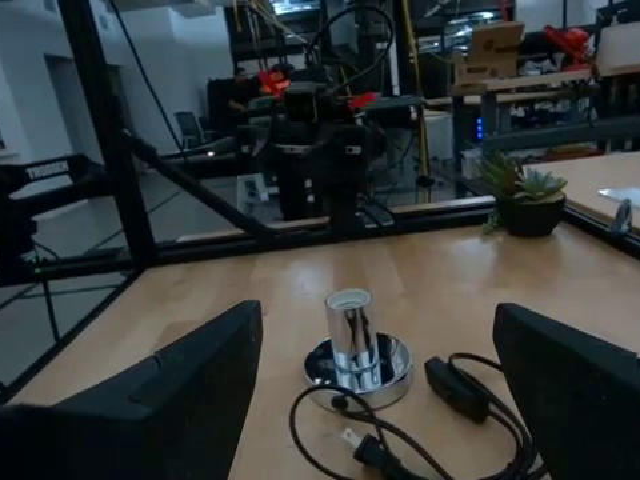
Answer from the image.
Relative to the camera, is the surface at 503,66 nearer than the surface at 28,84?
(A) No
(B) Yes

(B)

what depth is the surface at 168,388 at
(A) 65 mm
(B) 278 mm
(C) 577 mm
(D) 134 mm

(A)

What's the 3D distance the surface at 163,67 to the surface at 210,310?
(A) 9805 mm
(B) 6712 mm
(C) 4595 mm

(C)

Depth estimate for the surface at 210,310, please.
(A) 328 mm
(B) 567 mm

(B)

